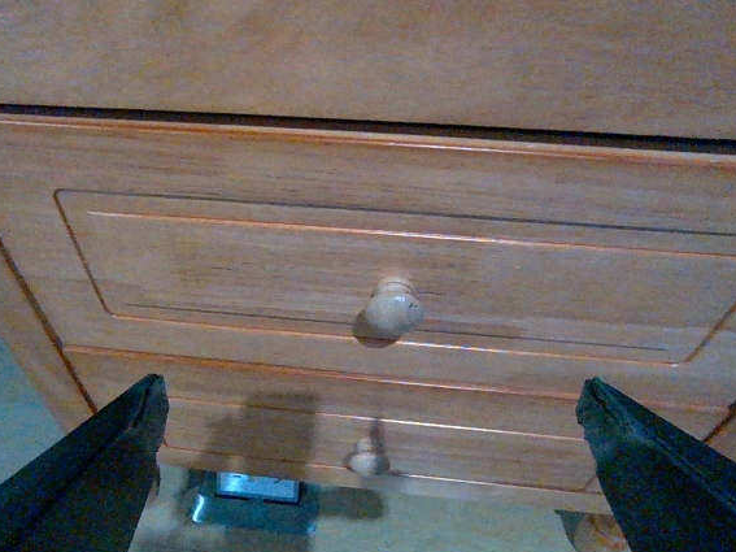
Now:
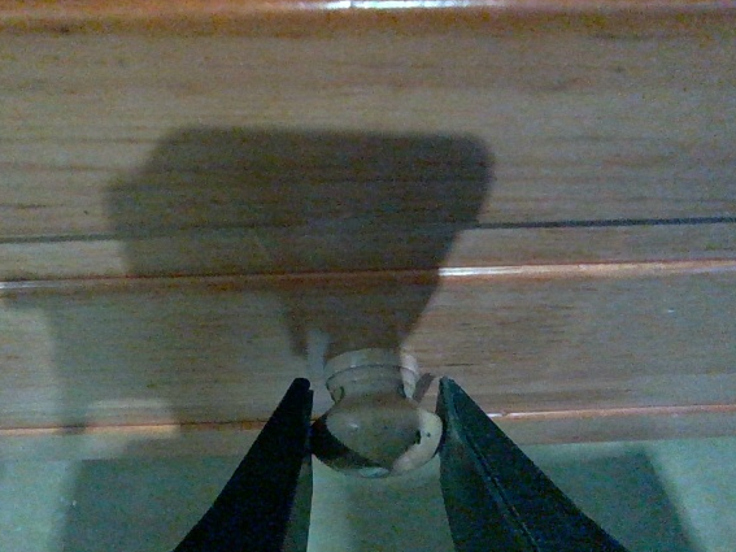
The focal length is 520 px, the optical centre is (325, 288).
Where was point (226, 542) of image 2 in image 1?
on the gripper
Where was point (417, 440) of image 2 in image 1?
moved
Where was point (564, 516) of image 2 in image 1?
on the gripper
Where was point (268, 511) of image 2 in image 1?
on the gripper
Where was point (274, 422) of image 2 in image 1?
on the gripper
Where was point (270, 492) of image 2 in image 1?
on the gripper
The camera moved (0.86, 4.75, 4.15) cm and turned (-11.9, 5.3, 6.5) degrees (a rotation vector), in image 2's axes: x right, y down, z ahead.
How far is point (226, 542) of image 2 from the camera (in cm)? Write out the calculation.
Same point in image 1: it moves with the camera, so can't triangulate
Depth ≈ 6.2 cm
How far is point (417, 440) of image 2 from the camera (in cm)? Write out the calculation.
Same point in image 1: it moved, so can't triangulate
Depth ≈ 8.8 cm
